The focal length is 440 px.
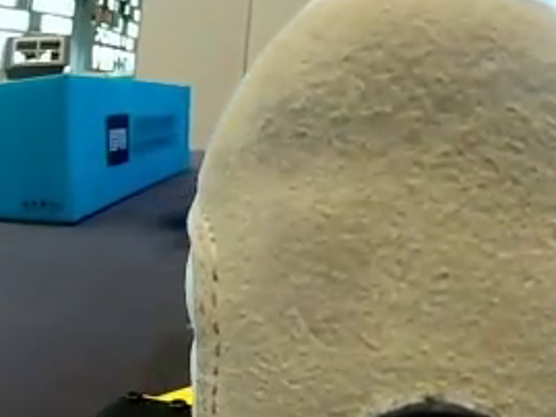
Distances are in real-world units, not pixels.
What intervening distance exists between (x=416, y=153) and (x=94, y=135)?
1.447 ft

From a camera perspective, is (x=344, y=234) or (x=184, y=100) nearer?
(x=344, y=234)

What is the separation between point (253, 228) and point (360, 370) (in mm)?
21

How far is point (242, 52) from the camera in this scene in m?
2.429

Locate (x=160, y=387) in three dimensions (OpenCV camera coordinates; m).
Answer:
(-0.053, 0.072, 0.167)

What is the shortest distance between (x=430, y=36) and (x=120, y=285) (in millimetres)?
262

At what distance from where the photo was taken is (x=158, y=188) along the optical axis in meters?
0.571

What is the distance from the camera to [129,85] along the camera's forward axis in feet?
1.622

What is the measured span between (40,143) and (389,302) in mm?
428

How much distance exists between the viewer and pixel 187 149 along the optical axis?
728 millimetres

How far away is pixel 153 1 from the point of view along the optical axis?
100.71 inches

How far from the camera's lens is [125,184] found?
0.508 m

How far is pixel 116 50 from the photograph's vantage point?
20.635 feet

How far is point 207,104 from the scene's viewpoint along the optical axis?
2.571m

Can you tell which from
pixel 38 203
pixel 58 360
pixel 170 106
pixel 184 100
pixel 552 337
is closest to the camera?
pixel 552 337

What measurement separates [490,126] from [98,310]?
23.9 cm

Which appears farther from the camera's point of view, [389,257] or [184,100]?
[184,100]

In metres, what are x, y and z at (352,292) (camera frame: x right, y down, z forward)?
(0.008, 0.010, 0.049)

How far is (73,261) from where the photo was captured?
1.016 feet

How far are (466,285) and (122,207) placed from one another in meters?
0.471

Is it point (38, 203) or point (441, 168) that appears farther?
point (38, 203)

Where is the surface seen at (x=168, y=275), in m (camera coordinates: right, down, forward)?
(-0.075, 0.043, 0.286)

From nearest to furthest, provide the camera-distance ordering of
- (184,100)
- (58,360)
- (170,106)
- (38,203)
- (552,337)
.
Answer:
(552,337), (58,360), (38,203), (170,106), (184,100)
